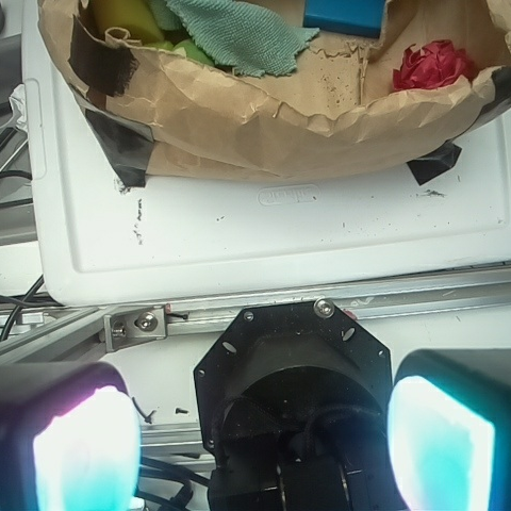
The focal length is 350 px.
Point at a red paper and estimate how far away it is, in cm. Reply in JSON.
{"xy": [435, 66], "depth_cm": 23.8}
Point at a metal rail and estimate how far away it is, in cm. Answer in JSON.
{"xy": [351, 299], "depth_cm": 30.3}
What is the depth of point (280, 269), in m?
0.306
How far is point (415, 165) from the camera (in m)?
0.294
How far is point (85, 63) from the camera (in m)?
0.157
